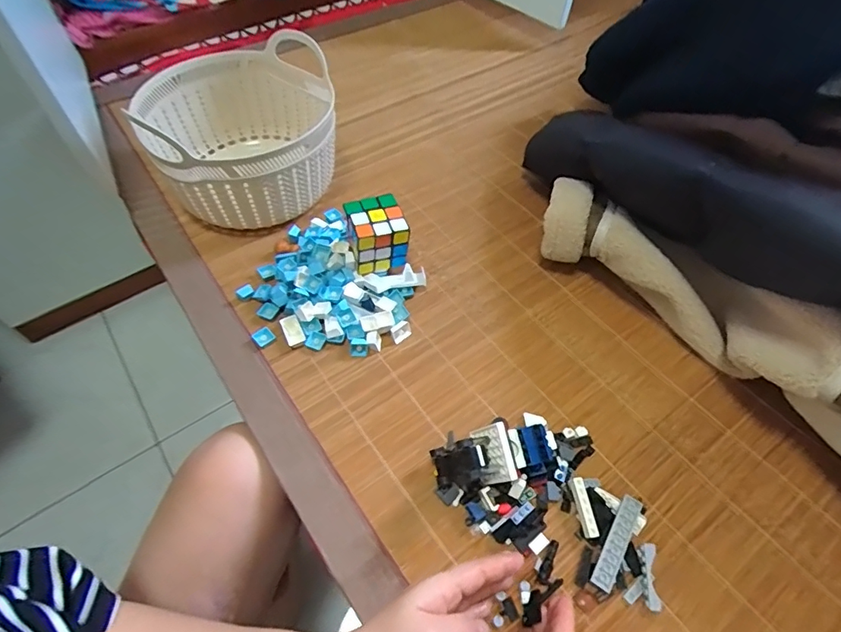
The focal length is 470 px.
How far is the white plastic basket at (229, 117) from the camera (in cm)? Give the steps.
Endpoints: (137, 139), (330, 76)
True size ~ 25.9 cm
Apparent size = sqrt((330 - 137)**2 + (139 - 76)**2) = 203 px
Distance = focal length * true size / apparent size = 470 * 25.9 / 203 = 60.0 cm
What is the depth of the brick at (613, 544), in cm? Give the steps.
Endpoints: (634, 498), (599, 590)
True size ~ 8.3 cm
Apparent size = sqrt((634 - 599)**2 + (590 - 498)**2) = 98 px
Distance = focal length * true size / apparent size = 470 * 8.3 / 98 = 39.8 cm
